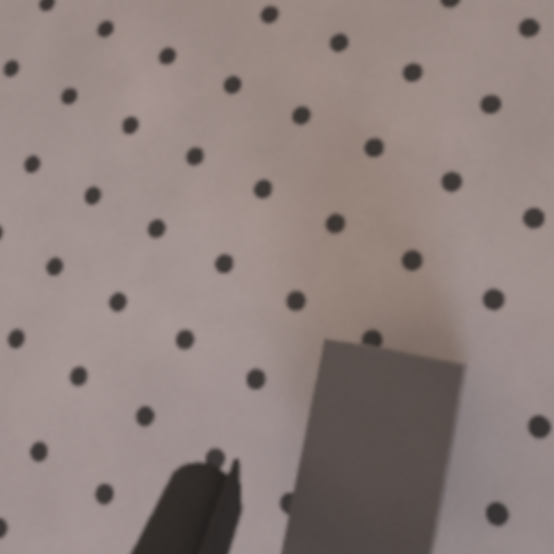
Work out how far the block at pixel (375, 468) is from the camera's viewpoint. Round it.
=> 11 centimetres
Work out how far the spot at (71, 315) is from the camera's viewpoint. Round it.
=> 19 centimetres
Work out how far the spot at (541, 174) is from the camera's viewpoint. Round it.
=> 15 centimetres
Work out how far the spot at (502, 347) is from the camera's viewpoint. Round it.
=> 15 centimetres
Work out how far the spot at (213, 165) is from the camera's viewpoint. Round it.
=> 18 centimetres
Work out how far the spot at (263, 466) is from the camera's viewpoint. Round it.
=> 17 centimetres
